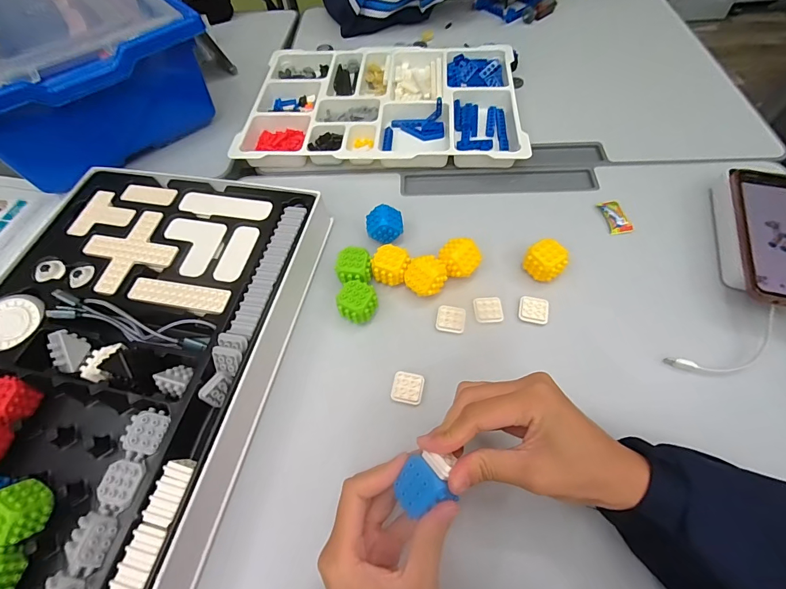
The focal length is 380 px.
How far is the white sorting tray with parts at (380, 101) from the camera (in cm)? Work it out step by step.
Edge pixels: (229, 148), (531, 144)
Actual span ≈ 44.2 cm
Span in pixels = sqrt((531 - 229)^2 + (148 - 144)^2) = 302 px
Distance from the camera = focal length * actual span / span in pixels = 380 * 44.2 / 302 = 55.6 cm
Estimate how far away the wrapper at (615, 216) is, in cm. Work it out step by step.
Edge pixels: (607, 201), (624, 234)
Actual span ≈ 4.3 cm
Span in pixels = sqrt((624 - 607)^2 + (234 - 201)^2) = 37 px
Distance from the camera = focal length * actual span / span in pixels = 380 * 4.3 / 37 = 44.2 cm
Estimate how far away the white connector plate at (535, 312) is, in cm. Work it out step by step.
Edge pixels: (518, 310), (549, 310)
Actual span ≈ 3.1 cm
Span in pixels = 549 - 518 = 31 px
Distance from the camera = focal length * actual span / span in pixels = 380 * 3.1 / 31 = 38.0 cm
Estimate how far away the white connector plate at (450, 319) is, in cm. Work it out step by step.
Edge pixels: (436, 317), (465, 321)
Actual span ≈ 3.0 cm
Span in pixels = sqrt((465 - 436)^2 + (321 - 317)^2) = 29 px
Distance from the camera = focal length * actual span / span in pixels = 380 * 3.0 / 29 = 39.3 cm
